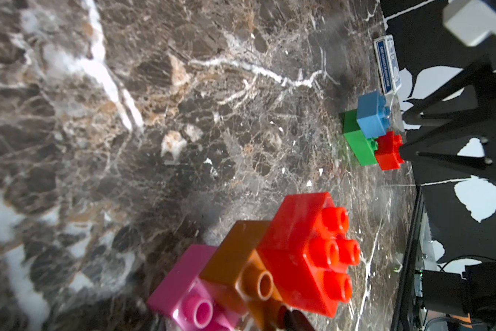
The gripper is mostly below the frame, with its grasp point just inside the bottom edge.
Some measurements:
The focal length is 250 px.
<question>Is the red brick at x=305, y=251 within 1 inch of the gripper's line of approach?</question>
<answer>no</answer>
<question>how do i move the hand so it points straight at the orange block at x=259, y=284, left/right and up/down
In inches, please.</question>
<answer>0.5 inches right and 0.8 inches up should do it.</answer>
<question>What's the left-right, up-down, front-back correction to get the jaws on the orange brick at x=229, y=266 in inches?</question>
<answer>Looks like 0.1 inches right, 0.8 inches up and 0.2 inches forward.</answer>
